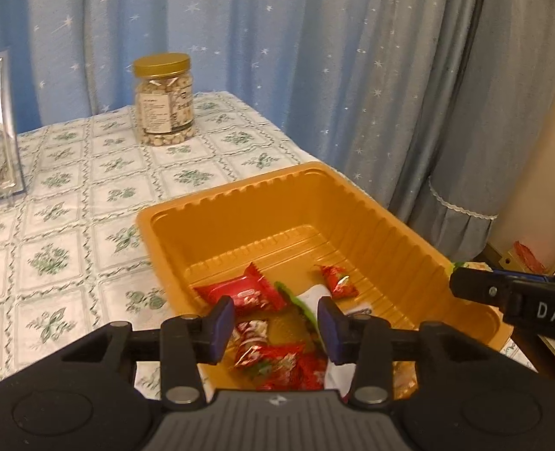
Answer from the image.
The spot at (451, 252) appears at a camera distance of 1275 mm.
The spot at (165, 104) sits 450 mm from the camera.
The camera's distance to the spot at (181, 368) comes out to 70 mm.
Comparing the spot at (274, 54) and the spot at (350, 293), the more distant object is the spot at (274, 54).
